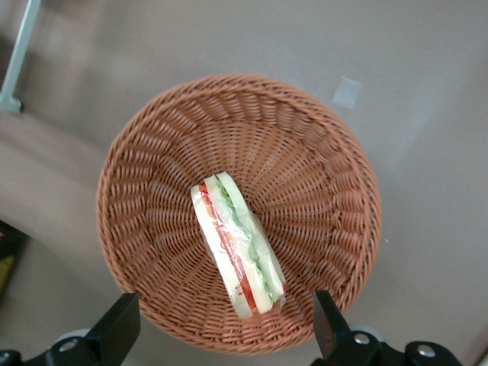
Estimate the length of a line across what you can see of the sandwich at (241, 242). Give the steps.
True size ≈ 5.2 cm
Edge pixels: (212, 255), (264, 233)
Size in the image = √((264 - 212)² + (255 - 233)²) = 56 px
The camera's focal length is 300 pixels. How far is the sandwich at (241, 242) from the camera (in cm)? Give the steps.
Depth = focal length × true size / size in the image = 300 × 5.2 / 56 = 27.9 cm
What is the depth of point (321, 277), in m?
0.332
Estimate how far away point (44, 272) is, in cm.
39.3
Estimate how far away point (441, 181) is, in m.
0.332
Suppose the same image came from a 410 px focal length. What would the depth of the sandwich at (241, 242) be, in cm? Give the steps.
Depth = focal length × true size / size in the image = 410 × 5.2 / 56 = 38.1 cm
